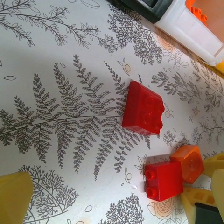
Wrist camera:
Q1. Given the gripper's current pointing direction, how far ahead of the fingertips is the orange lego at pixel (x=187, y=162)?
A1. 8.3cm ahead.

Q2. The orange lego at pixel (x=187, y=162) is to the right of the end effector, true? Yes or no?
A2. yes

